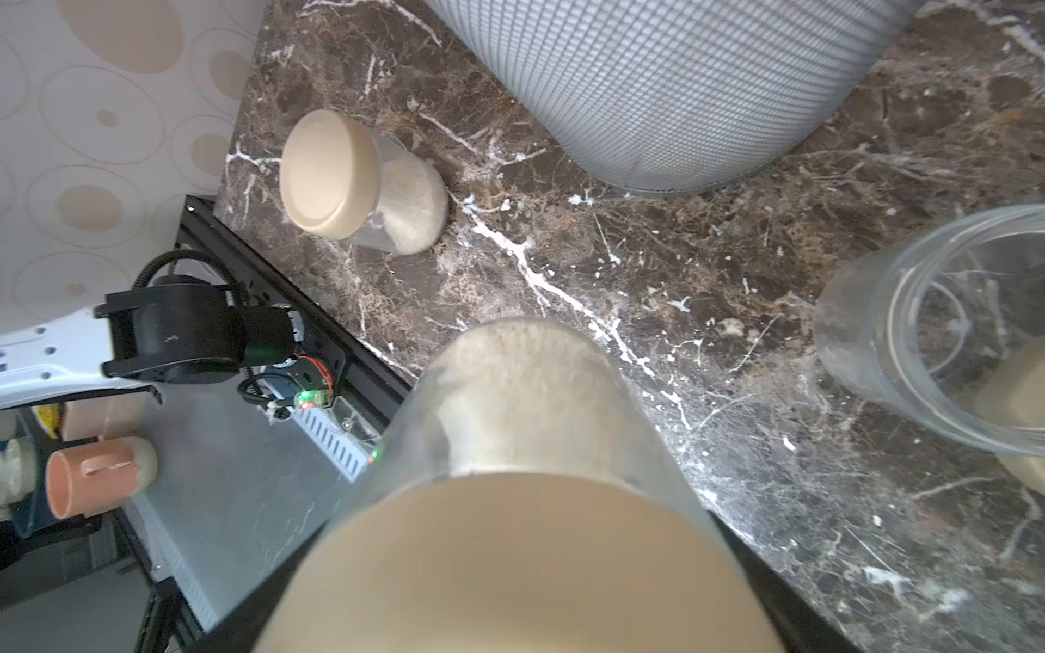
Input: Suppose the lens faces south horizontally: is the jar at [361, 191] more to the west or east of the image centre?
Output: East.
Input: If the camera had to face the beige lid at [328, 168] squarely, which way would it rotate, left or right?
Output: Left.
